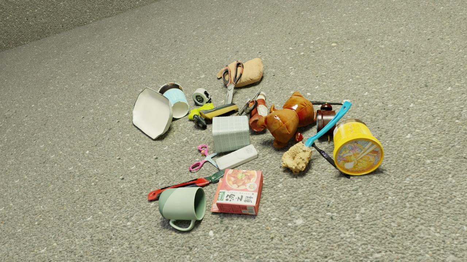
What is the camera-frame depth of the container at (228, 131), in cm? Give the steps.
Opposite edges: (212, 133), (249, 133)
Real size across the line of sight ≈ 11.7 cm
Apparent size = 249 − 212 = 37 px
Focal length ≈ 330 px
Distance from the camera = focal length × real size ÷ apparent size = 330 × 11.7 ÷ 37 = 104.4 cm
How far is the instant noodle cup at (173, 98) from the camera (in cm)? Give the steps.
Opposite edges: (166, 83), (185, 115)
Real size across the line of sight ≈ 14.5 cm
Apparent size = √((185 − 166)² + (115 − 83)²) = 37 px
Distance from the camera = focal length × real size ÷ apparent size = 330 × 14.5 ÷ 37 = 129.3 cm
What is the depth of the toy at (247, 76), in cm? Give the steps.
Opposite edges: (216, 76), (263, 69)
Real size across the line of sight ≈ 19.1 cm
Apparent size = √((263 − 216)² + (76 − 69)²) = 48 px
Distance from the camera = focal length × real size ÷ apparent size = 330 × 19.1 ÷ 48 = 131.3 cm
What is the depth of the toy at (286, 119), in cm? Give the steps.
Opposite edges: (271, 134), (311, 102)
Real size across the line of sight ≈ 15.6 cm
Apparent size = √((311 − 271)² + (134 − 102)²) = 51 px
Distance from the camera = focal length × real size ÷ apparent size = 330 × 15.6 ÷ 51 = 100.9 cm
